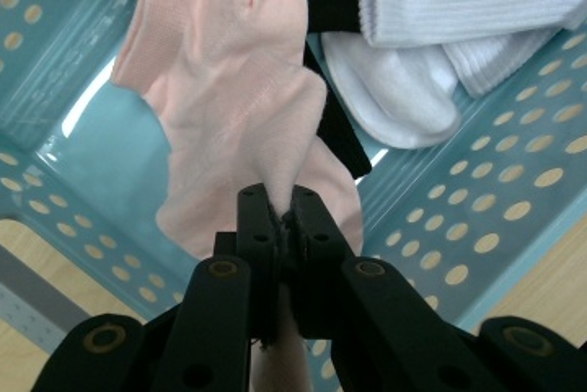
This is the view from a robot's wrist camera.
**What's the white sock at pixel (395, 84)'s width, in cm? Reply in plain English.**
I'd put it at 5.9 centimetres.

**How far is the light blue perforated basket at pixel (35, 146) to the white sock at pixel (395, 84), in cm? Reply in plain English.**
Roughly 18.2 centimetres.

